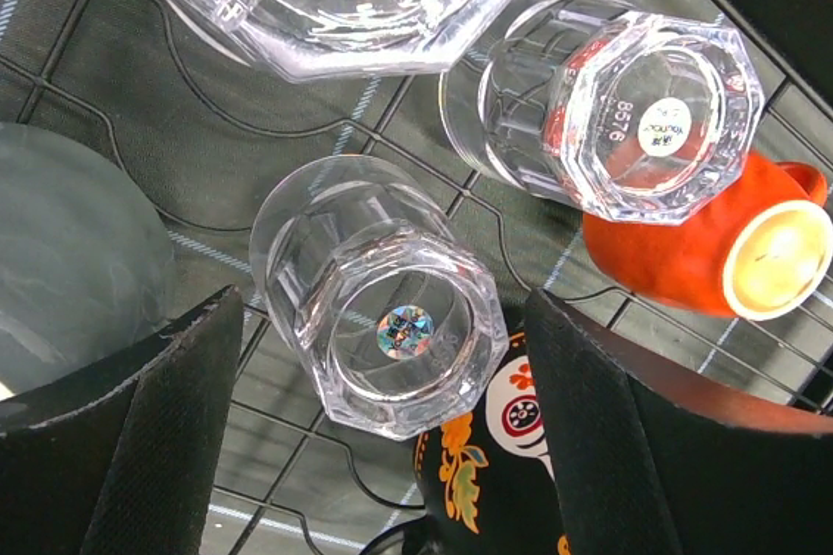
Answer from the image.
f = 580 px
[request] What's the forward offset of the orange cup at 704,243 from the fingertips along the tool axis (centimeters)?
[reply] 2.2cm.
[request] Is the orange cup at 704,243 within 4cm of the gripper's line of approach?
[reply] No.
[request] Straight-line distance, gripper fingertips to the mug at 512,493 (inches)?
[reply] 2.7in.
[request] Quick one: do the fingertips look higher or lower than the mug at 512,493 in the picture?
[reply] Higher.
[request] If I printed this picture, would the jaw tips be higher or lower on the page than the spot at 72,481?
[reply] Higher.
